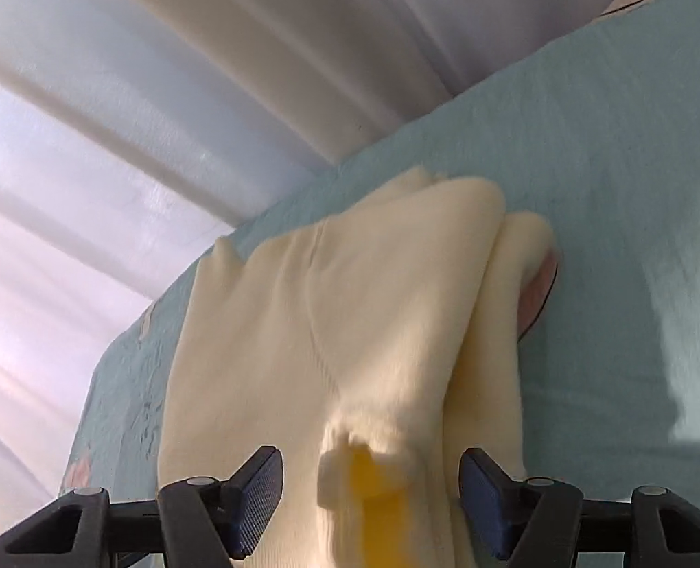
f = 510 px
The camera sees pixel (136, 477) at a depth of 0.46 meters.
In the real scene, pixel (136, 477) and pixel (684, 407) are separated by 0.48 meters, point to point.
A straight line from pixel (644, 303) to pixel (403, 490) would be 0.12 meters long.
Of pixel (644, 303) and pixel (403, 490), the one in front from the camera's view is pixel (403, 490).
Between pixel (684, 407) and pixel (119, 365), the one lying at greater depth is pixel (119, 365).
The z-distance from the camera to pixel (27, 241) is 0.63 meters.
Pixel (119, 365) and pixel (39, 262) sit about 0.20 meters from each other.
